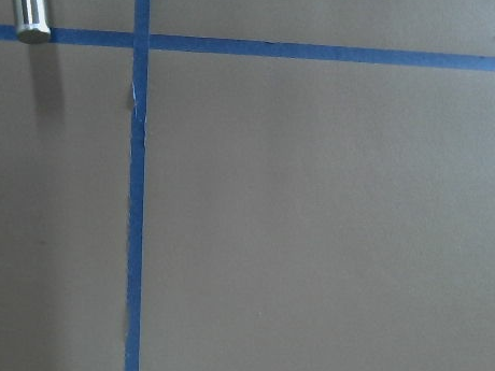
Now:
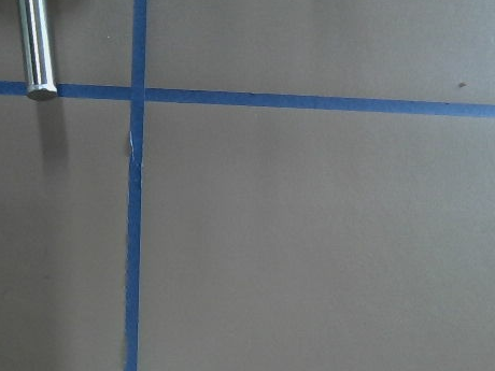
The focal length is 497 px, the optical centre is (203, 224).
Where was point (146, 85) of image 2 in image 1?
[151, 31]
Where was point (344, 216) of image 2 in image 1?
[366, 180]
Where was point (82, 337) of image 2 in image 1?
[80, 306]
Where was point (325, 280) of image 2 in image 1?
[343, 249]
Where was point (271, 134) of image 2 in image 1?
[288, 89]
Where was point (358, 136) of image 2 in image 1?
[384, 91]
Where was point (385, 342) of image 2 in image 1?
[405, 316]
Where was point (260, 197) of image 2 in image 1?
[275, 158]
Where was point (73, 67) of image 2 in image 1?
[70, 8]
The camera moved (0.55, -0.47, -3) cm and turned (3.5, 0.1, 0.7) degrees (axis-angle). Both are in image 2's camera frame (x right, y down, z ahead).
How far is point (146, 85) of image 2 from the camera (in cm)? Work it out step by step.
Match in image 1: (151, 31)
Lens distortion: small
With the camera's turn undone = (151, 31) rotated by (-3.5, -0.1, -0.7) degrees = (149, 66)
Disparity in y = 66 - 85 = -19 px
Pixels from centre = 66 - 224 = -158 px
Depth = (focal length * move down - pixels from centre * move ahead) / disparity = (497 * (-0.47) - (-158) * (-3)) / (-19) = (-233.59 - 474) / (-19) = -707.59 / (-19) = 37.2 cm
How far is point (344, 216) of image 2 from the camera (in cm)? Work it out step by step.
Match in image 1: (366, 180)
Lens distortion: small
With the camera's turn undone = (366, 180) rotated by (-3.5, -0.1, -0.7) degrees = (364, 209)
Disparity in x = 364 - 344 = 20 px
Pixels from centre = 364 - 203 = 161 px
Depth = (focal length * move right - pixels from centre * move ahead) / disparity = (497 * 0.55 - 161 * (-3)) / 20 = (273.35 - (-483)) / 20 = 756.35 / 20 = 37.8 cm
